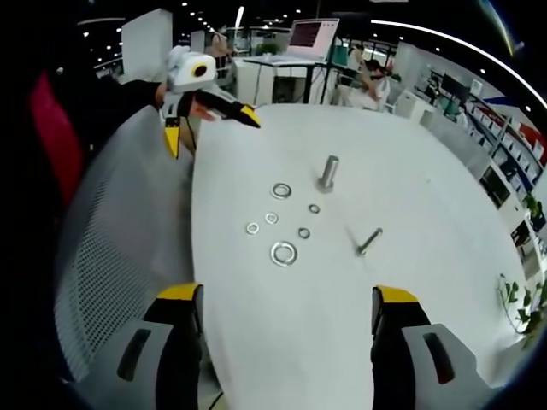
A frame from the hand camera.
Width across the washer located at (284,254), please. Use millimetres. Roughly 36 mm
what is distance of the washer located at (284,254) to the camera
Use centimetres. Roughly 23.7 cm
